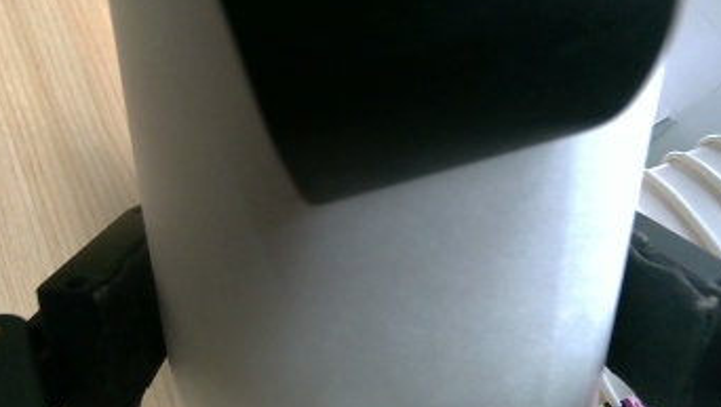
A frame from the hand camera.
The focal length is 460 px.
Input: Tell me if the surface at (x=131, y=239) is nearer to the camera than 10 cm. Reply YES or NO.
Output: YES
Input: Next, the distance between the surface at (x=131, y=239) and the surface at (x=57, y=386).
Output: 2.4 cm
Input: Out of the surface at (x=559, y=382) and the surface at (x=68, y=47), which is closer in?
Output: The surface at (x=559, y=382)
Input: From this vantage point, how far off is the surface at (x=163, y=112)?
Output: 5.2 cm
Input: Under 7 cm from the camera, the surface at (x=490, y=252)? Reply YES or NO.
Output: YES
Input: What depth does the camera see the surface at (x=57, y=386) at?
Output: 6.2 cm
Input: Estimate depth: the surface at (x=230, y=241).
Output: 5.4 cm
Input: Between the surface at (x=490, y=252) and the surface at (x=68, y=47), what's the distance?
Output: 28.1 cm
